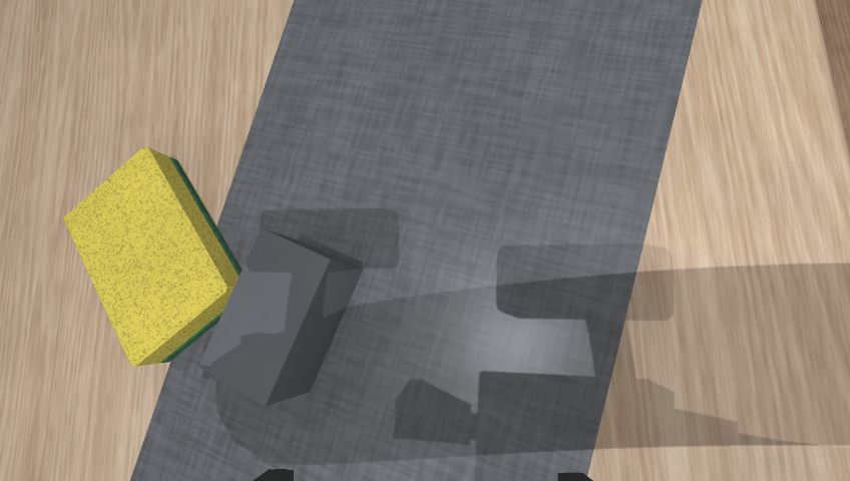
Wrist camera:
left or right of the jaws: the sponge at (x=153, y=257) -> left
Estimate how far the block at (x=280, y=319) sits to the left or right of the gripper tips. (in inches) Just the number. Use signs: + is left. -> 2.8
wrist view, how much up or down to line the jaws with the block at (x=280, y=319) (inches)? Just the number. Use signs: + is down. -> -0.7
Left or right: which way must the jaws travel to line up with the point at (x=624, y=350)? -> right
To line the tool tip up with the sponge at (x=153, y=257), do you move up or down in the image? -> up
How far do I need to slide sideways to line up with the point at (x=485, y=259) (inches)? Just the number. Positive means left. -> -1.2
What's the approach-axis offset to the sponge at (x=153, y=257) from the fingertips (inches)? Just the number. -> 5.8
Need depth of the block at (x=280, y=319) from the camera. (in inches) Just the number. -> 8.4
